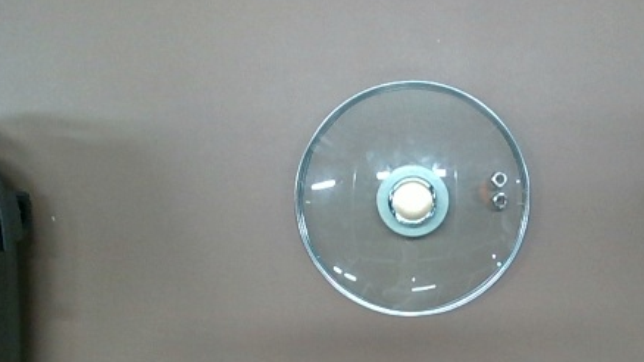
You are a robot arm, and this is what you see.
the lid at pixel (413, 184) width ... 23.9 centimeters.
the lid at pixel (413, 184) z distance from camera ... 54.4 centimeters.
